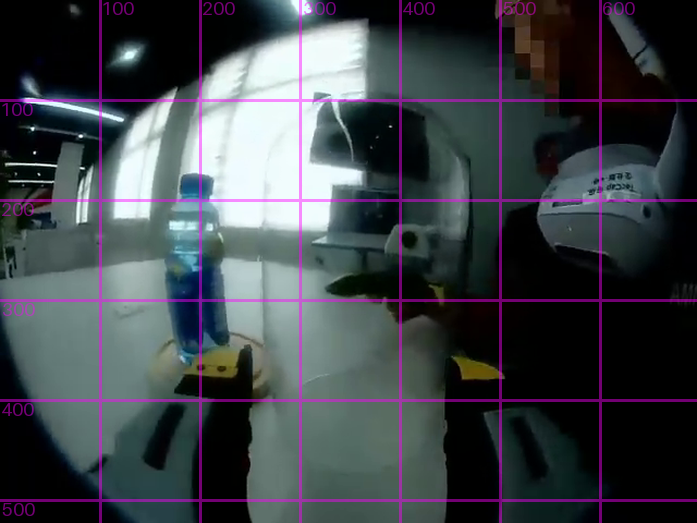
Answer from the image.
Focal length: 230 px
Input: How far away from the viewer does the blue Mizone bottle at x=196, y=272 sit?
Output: About 18 cm from the camera.
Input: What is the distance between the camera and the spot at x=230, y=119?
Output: It's about 147 cm away.
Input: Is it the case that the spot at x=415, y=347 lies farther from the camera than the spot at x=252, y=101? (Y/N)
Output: N
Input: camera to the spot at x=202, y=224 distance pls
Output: The depth is 19 cm.
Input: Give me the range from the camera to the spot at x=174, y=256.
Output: Looks like 17 cm.
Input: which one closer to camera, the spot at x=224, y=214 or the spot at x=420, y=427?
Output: The spot at x=420, y=427 is closest.
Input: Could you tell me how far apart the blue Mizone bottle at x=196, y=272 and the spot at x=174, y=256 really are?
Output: Best guess: 3 cm.
